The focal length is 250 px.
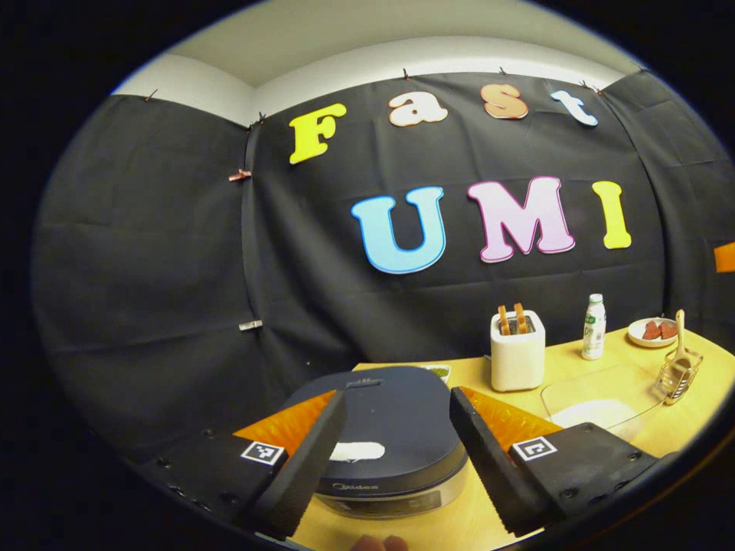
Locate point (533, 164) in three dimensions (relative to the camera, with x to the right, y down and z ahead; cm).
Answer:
(56.8, -45.2, 63.2)

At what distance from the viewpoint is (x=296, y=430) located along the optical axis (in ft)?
0.29

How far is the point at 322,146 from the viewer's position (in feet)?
2.90

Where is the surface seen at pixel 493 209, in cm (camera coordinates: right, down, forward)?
(41.4, -25.5, 71.2)

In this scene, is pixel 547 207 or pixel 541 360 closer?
pixel 541 360

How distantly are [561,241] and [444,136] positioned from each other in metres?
0.61

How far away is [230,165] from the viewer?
89.5 centimetres

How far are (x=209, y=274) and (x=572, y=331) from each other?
52.53 inches

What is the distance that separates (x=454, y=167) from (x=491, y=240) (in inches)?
12.67

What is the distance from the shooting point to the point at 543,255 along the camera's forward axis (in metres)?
0.65

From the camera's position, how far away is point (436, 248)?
2.591 feet

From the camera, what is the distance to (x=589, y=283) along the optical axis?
57.5 centimetres

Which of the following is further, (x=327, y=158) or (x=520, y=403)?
(x=327, y=158)

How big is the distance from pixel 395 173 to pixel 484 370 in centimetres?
80.2

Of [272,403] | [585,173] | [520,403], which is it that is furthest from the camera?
[272,403]

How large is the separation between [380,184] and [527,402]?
0.88 metres

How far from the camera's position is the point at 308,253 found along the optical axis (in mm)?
908

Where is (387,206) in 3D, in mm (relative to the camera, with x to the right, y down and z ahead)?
(68, -277, 829)

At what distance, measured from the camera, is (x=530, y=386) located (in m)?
0.41

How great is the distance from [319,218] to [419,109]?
65.3cm

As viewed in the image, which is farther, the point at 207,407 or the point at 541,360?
the point at 207,407

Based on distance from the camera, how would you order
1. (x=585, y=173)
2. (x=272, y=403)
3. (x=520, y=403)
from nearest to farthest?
(x=520, y=403) → (x=585, y=173) → (x=272, y=403)

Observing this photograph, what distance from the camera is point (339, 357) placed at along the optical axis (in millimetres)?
924
